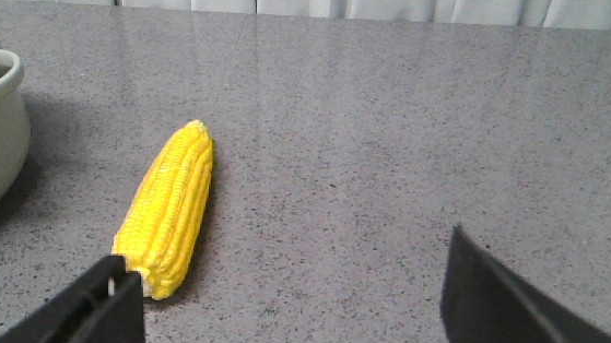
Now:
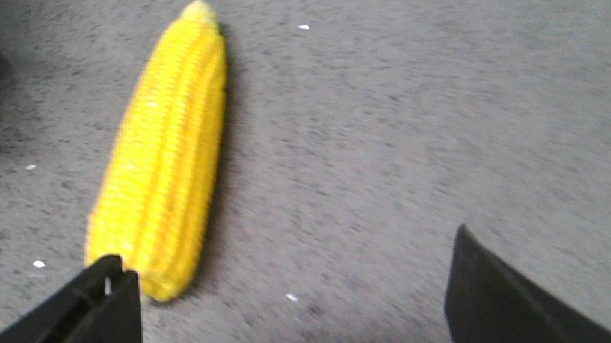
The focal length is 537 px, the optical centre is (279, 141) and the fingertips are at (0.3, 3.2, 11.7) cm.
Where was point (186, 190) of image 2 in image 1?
[184, 220]
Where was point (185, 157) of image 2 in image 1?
[184, 201]
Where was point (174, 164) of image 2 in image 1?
[177, 203]
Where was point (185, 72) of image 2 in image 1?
[187, 154]
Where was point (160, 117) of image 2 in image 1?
[168, 176]
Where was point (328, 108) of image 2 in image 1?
[285, 191]
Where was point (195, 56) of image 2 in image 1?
[194, 146]
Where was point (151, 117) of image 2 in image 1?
[162, 177]
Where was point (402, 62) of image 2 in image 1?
[339, 164]
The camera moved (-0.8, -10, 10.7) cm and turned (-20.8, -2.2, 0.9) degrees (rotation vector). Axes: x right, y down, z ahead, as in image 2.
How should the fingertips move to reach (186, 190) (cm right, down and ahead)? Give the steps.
In image 1: (184, 220)
Lens distortion: small
With the camera's turn undone = (184, 220) rotated by (20.8, 2.2, -0.9) degrees = (204, 24)
Shift in y = 24 - 190 = -166 px
Pixels from centre = 24 - 141 = -117 px
Depth = (focal length * move down - pixels from centre * move ahead) / shift = (537 * (-10) - (-117) * 10.7) / (-166) = (-5370 - (-1251.9)) / (-166) = -4118.1 / (-166) = 24.8 cm
Right of the camera = (x - centre x) * depth / focal length = (186 - 279) * 24.8 / 537 = -4.3 cm
Down from the camera = (y - centre y) * depth / focal length = (190 - 141) * 24.8 / 537 = 2.3 cm
From the fingertips = (right, down, depth) - fingertips = (-4.3, 2.3, 24.8) - (0.3, 3.2, 11.7) = (-4.6, -0.9, 13.1) cm
Would closing now pinch that exact spot? no
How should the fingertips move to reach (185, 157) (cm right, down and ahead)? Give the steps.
In image 1: (184, 201)
Lens distortion: small
With the camera's turn undone = (184, 201) rotated by (20.8, 2.2, -0.9) degrees = (203, 4)
Shift in y = 4 - 157 = -153 px
Pixels from centre = 4 - 141 = -137 px
Depth = (focal length * move down - pixels from centre * move ahead) / shift = (537 * (-10) - (-137) * 10.7) / (-153) = (-5370 - (-1465.9)) / (-153) = -3904.1 / (-153) = 25.5 cm
Right of the camera = (x - centre x) * depth / focal length = (185 - 279) * 25.5 / 537 = -4.5 cm
Down from the camera = (y - centre y) * depth / focal length = (157 - 141) * 25.5 / 537 = 0.8 cm
From the fingertips = (right, down, depth) - fingertips = (-4.5, 0.8, 25.5) - (0.3, 3.2, 11.7) = (-4.8, -2.4, 13.8) cm
Would closing now pinch that exact spot? no
